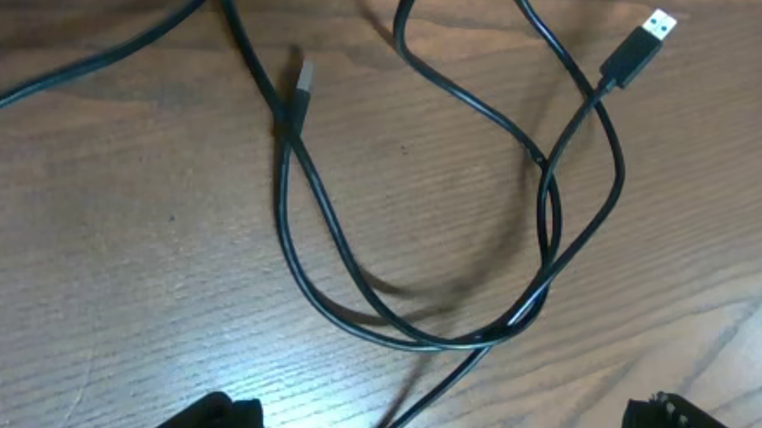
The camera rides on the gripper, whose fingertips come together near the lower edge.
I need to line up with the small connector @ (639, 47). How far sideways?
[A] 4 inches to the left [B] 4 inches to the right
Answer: [B]
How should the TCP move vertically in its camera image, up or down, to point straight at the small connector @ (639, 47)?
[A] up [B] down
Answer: [A]
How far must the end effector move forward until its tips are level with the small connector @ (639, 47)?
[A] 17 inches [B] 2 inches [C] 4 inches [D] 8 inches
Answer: [D]
